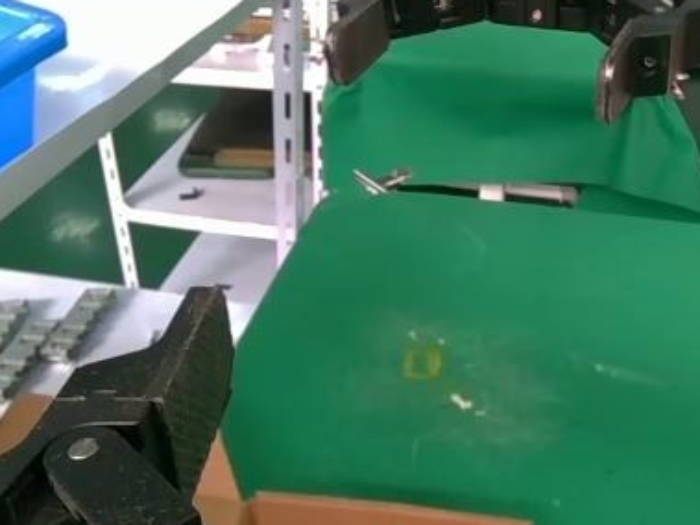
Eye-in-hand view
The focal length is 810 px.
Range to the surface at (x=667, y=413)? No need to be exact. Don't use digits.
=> six hundred twenty-nine millimetres
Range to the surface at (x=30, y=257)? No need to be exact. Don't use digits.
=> two thousand one hundred sixty-seven millimetres
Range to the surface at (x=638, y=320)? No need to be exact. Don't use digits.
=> seven hundred twenty-three millimetres
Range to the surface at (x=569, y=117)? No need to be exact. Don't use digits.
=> one thousand two hundred seventy-seven millimetres
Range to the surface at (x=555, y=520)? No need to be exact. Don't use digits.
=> five hundred fifty-one millimetres
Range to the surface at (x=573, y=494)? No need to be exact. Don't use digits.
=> five hundred sixty-eight millimetres
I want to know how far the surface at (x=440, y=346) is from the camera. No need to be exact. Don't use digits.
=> six hundred ninety-two millimetres
